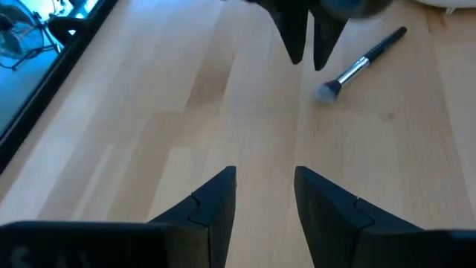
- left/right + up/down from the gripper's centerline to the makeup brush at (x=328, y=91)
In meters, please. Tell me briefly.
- Correction is 0.085 m right and 0.012 m up.
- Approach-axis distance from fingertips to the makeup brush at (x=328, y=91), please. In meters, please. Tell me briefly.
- Around 0.166 m forward.
